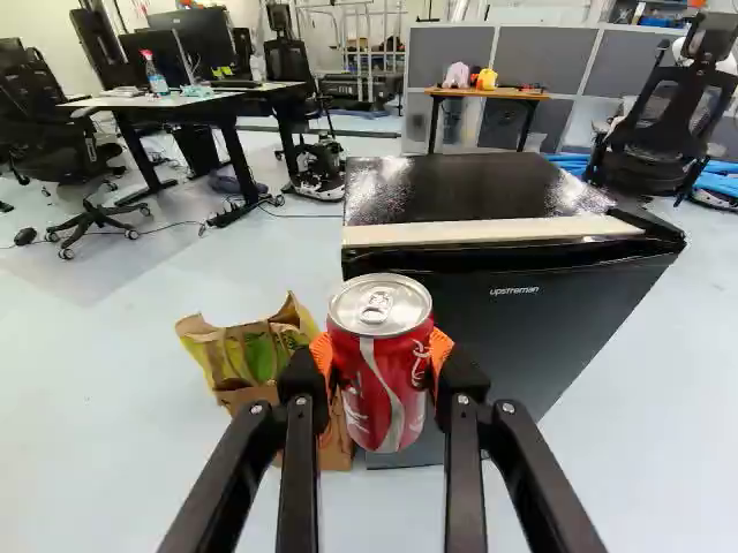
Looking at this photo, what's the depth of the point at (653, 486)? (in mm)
808
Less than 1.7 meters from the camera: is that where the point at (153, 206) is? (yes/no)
no
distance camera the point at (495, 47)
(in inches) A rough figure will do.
97
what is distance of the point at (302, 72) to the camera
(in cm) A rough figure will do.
235
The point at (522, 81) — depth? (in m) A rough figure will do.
2.58
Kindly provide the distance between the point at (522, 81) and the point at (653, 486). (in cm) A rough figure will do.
317
